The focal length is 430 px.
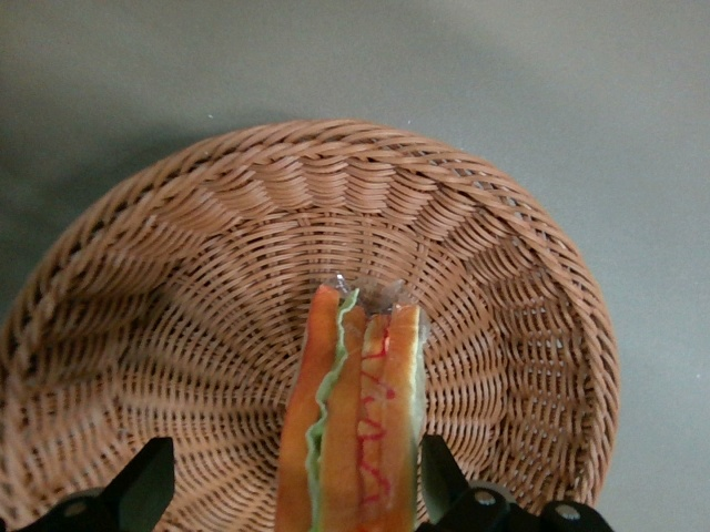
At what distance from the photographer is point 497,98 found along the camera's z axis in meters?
0.235

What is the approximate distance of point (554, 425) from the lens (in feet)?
0.773

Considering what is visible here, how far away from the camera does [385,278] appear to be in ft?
0.751

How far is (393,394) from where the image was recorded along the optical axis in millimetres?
168

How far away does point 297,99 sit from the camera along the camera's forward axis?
8.64 inches

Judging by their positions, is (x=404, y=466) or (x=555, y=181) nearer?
(x=404, y=466)

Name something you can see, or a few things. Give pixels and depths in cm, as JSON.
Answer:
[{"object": "sandwich", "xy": [355, 426], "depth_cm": 16.4}, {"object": "basket", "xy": [168, 300], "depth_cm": 21.6}]

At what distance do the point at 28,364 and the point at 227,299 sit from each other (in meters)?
0.085

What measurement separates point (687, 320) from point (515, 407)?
0.135 meters

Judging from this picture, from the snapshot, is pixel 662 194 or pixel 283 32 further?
pixel 662 194

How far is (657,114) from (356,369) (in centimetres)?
23.3

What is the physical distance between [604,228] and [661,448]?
0.165 metres

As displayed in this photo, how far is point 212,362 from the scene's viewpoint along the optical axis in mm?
224

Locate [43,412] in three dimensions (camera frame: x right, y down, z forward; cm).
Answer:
(-13.9, 6.2, 18.9)

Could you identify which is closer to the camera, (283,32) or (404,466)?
(404,466)

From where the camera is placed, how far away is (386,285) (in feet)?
0.754

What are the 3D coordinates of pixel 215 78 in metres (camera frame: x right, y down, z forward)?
(-0.070, -0.096, 0.212)

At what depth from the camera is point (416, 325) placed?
0.625 ft
